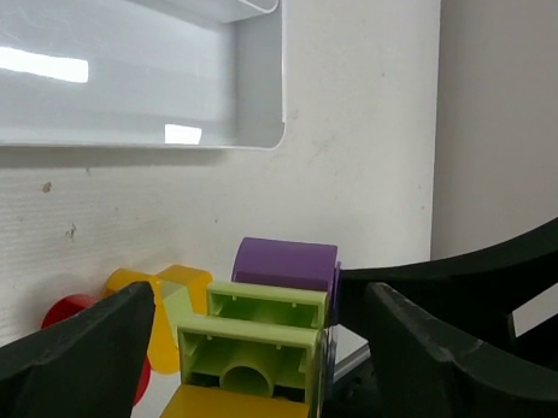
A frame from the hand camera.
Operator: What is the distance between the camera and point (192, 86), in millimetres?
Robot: Approximately 310 mm.
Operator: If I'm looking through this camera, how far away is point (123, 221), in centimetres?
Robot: That's 27.7 cm.
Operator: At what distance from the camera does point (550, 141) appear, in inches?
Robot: The depth is 24.8 in.
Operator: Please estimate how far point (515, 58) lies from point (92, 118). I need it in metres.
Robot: roughly 0.596 m
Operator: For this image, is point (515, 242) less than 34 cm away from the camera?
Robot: yes
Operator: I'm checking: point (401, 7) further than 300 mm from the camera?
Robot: yes
